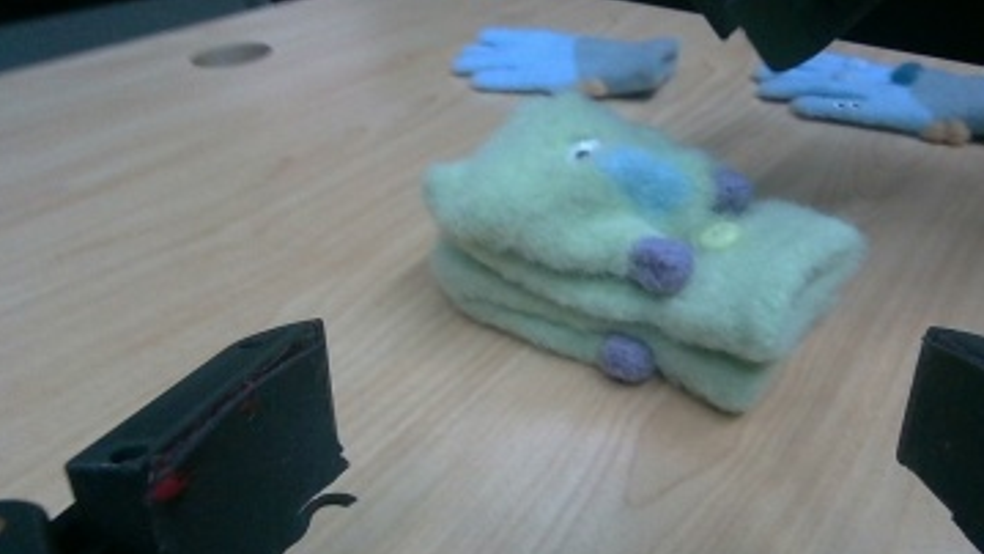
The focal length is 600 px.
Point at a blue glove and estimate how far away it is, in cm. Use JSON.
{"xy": [519, 58], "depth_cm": 34.6}
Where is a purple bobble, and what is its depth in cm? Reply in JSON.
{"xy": [623, 352], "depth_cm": 16.3}
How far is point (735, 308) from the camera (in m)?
0.144
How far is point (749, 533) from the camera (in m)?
0.135
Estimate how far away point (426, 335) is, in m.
0.184
